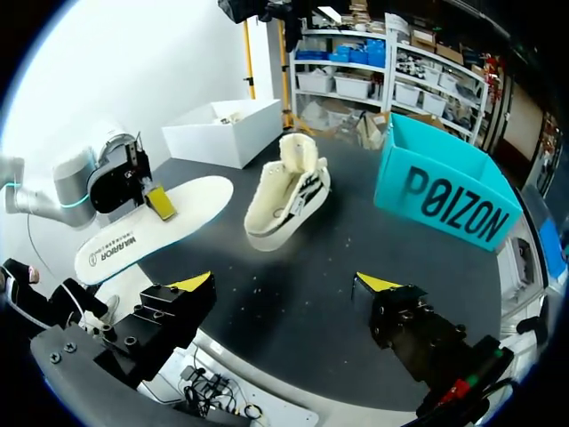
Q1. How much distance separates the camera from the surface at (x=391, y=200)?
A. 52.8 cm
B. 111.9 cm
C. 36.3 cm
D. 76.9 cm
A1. C

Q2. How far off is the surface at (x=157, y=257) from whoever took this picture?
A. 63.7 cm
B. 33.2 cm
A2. B

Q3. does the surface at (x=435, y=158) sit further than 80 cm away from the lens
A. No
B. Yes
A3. A

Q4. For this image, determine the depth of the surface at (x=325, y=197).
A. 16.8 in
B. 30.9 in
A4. A

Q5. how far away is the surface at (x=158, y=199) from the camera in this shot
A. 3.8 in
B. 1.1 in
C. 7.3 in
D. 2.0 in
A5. C

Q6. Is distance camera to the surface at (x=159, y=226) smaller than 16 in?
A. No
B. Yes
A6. B

